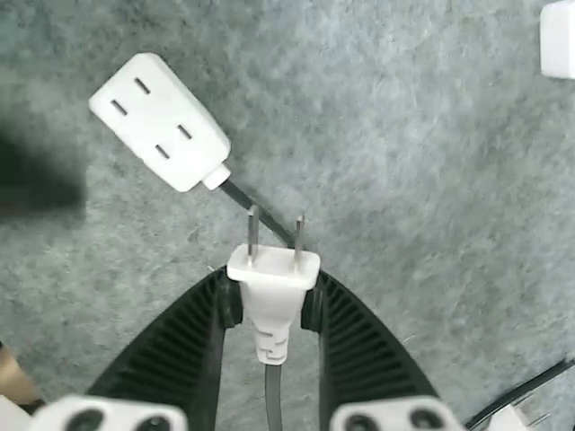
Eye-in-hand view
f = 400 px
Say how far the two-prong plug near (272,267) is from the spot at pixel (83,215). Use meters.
0.11 m.
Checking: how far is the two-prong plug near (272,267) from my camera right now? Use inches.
5 in.
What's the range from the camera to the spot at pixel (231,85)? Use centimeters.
17 cm.
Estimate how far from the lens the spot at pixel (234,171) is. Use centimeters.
19 cm.
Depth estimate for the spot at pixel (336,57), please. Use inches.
7 in.
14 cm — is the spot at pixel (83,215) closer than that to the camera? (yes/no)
No.
